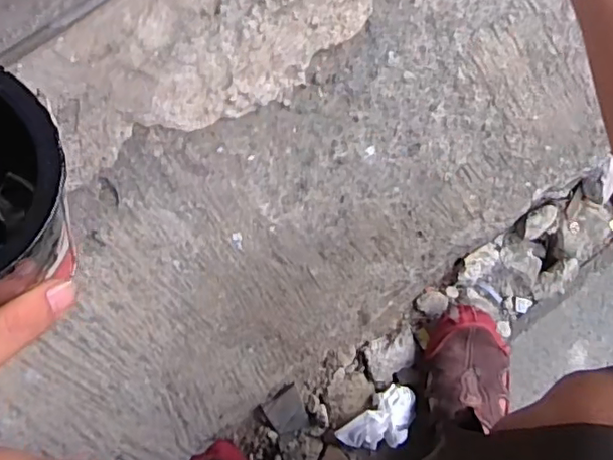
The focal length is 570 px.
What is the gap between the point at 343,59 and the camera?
488mm

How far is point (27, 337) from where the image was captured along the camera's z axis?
0.245 metres

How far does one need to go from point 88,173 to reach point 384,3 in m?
0.277

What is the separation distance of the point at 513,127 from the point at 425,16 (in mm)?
144

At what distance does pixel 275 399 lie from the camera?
65.1 centimetres

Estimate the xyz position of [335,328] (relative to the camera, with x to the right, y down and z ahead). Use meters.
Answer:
(0.029, 0.099, 0.574)

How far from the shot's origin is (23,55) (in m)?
0.413

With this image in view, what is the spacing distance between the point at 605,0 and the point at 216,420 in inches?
18.61

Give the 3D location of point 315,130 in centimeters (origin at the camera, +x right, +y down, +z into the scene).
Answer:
(0.8, -8.6, 49.7)

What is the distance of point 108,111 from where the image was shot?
43.0 cm

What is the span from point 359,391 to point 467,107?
0.344 m

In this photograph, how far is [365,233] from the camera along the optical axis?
53.6 centimetres

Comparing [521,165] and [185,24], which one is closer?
[185,24]

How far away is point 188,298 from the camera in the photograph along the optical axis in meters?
0.502

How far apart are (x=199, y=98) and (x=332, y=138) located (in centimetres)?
12.1

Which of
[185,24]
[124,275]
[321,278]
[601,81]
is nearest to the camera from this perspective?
[601,81]

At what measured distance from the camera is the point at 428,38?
1.653 ft

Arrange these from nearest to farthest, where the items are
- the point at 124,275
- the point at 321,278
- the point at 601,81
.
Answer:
the point at 601,81 → the point at 124,275 → the point at 321,278

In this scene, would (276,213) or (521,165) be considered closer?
(276,213)

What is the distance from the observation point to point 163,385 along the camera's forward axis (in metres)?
0.530

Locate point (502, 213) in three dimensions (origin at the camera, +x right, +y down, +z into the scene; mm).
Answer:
(205, -17, 591)

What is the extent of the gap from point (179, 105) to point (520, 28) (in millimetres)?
319
